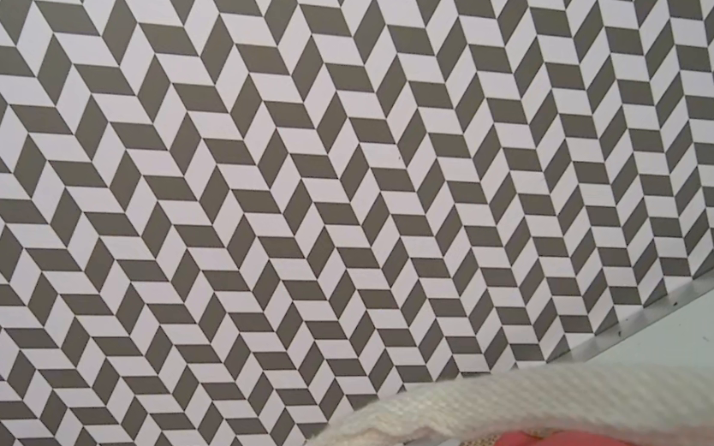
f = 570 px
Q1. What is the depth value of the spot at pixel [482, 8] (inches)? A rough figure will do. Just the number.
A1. 17

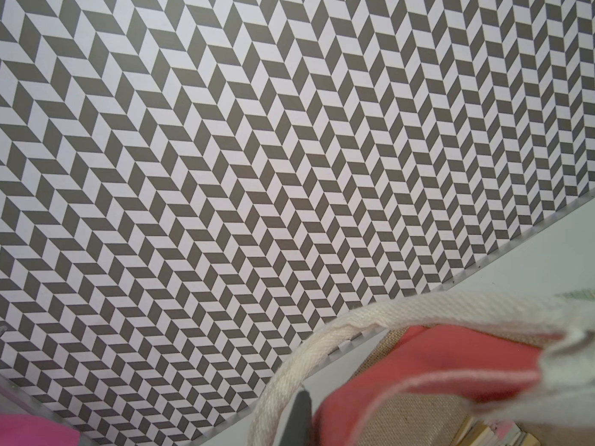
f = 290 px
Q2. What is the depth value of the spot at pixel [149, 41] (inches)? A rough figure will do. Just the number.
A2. 13

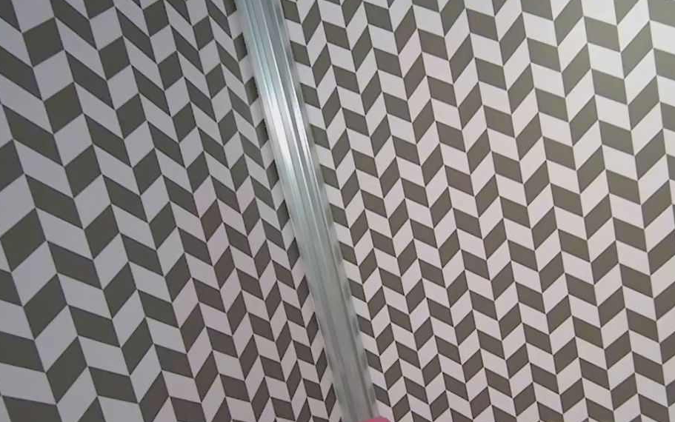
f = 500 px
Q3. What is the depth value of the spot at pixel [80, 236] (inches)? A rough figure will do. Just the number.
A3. 14

